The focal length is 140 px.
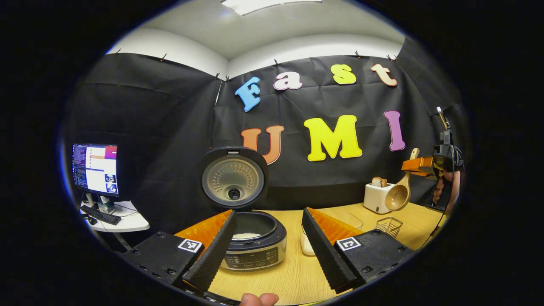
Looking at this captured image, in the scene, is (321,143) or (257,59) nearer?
(321,143)

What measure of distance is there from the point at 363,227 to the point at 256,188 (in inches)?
18.59

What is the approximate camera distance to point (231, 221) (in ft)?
0.403

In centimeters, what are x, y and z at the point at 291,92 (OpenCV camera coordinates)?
(14.5, -48.3, 83.5)

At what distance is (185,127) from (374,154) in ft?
4.112

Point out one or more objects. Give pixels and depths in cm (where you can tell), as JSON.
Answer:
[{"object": "wooden spoon", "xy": [397, 195]}, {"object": "wire chopstick holder", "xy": [389, 225]}, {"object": "white container", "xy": [307, 245], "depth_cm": 31.6}, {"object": "monitor", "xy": [94, 168]}, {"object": "white toaster", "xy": [375, 198], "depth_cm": 47.8}, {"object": "rice cooker", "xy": [251, 248], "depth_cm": 20.0}]

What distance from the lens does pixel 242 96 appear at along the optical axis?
1010mm

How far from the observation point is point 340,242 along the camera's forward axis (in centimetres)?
6.2

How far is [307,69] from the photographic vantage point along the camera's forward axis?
0.797 m

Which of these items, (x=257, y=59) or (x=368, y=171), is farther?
(x=257, y=59)

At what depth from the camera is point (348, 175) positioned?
656 mm

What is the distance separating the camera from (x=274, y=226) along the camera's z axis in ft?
0.968

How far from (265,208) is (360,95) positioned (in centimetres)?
102.2

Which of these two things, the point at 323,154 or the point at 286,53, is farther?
the point at 286,53

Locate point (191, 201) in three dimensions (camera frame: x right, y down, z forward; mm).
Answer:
(-570, 384, 798)

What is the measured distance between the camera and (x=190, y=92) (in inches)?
32.93

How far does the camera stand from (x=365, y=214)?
477 mm

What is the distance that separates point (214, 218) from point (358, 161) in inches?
29.60
